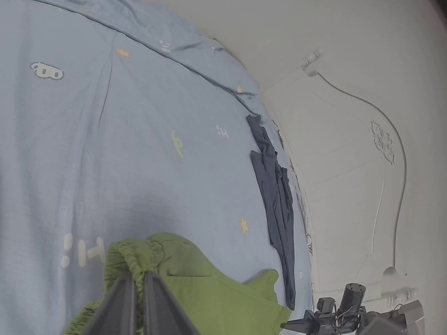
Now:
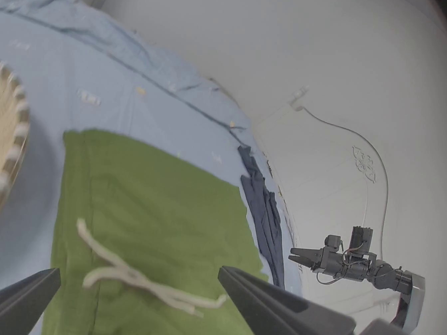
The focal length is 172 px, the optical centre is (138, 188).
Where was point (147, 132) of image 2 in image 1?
[130, 106]
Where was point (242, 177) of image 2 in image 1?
[252, 153]
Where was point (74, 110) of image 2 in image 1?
[25, 92]
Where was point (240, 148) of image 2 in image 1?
[249, 118]
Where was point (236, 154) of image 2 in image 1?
[245, 125]
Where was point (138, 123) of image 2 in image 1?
[118, 95]
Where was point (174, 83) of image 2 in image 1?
[168, 42]
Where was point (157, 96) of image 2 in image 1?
[147, 59]
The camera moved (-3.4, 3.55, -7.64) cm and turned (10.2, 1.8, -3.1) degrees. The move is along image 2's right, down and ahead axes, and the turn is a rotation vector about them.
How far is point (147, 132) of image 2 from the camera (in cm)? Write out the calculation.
Same point in image 1: (130, 106)
Lens distortion: small
Corrected for the turn = (130, 106) rotated by (-10.2, -1.8, 3.1) degrees = (129, 140)
Parallax in x = 129 - 147 = -18 px
Pixels from centre = 129 - 138 = -9 px
Depth = (focal length × move right - pixels from centre × move ahead) / parallax = (172 × (-3.4) - (-9) × (-7.64)) / (-18) = (-584.8 - 68.76) / (-18) = -653.56 / (-18) = 36.3 cm
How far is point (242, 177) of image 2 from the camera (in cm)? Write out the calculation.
Same point in image 1: (252, 153)
Lens distortion: too large to triangulate
Estimated depth ≈ 56.8 cm
